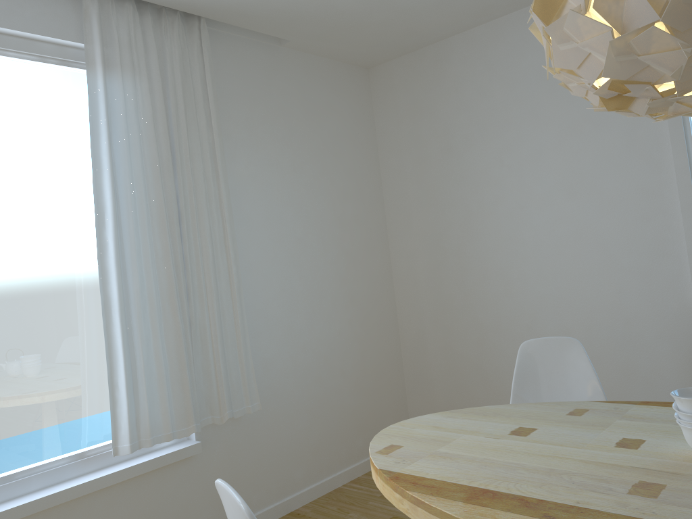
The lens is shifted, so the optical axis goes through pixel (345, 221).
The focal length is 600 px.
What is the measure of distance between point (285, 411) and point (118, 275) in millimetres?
1279

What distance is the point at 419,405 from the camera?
13.5 feet

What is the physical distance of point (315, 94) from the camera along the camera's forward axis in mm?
3884

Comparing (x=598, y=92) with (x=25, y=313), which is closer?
(x=598, y=92)

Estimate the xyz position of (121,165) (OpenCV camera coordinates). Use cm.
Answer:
(-103, -26, 276)

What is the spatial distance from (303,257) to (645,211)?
190 centimetres

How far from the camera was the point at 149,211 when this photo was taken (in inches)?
111

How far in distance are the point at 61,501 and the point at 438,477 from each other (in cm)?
166

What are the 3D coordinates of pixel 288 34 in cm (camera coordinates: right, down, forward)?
(-34, -111, 353)

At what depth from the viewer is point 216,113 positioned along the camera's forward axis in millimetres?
3181

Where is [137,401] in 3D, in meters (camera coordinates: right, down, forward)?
(-0.93, 0.80, 2.66)

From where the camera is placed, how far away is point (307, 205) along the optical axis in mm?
3702

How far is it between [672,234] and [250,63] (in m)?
2.47

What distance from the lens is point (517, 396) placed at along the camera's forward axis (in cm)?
260

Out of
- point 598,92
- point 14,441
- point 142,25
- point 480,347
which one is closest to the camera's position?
point 598,92

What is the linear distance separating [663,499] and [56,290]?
2.38 meters

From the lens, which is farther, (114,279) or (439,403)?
(439,403)

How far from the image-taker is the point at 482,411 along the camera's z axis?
2199mm

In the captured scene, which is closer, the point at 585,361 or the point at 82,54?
the point at 585,361

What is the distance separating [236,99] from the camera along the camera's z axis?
3395 millimetres

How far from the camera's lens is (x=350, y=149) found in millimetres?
4072

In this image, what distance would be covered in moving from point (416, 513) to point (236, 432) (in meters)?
1.81

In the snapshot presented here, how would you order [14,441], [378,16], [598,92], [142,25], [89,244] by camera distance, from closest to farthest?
[598,92], [14,441], [89,244], [142,25], [378,16]
